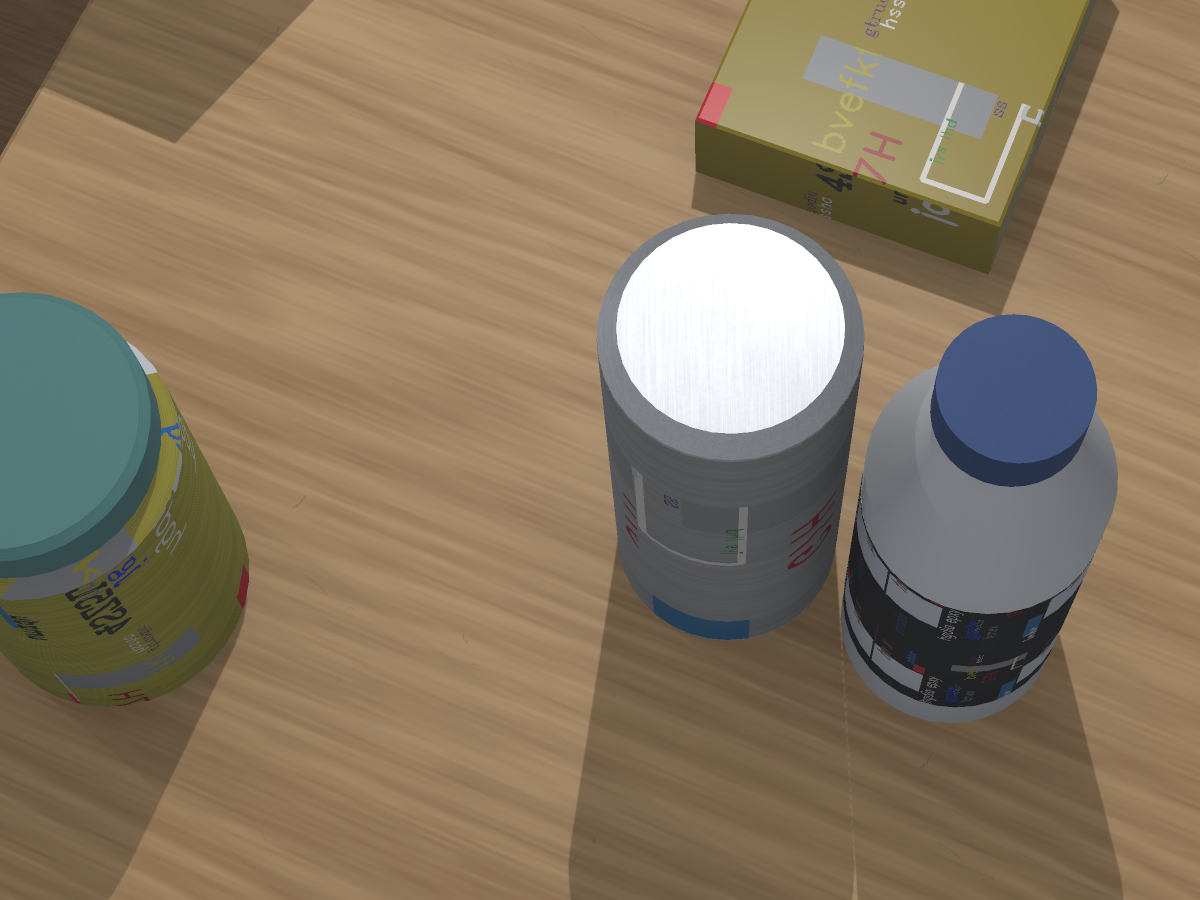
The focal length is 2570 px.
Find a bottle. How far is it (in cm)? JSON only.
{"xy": [977, 521], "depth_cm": 50.0}
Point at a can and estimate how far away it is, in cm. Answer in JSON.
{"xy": [729, 420], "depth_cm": 49.9}
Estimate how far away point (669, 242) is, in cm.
51.2
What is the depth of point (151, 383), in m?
0.548
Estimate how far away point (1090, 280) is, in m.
0.651
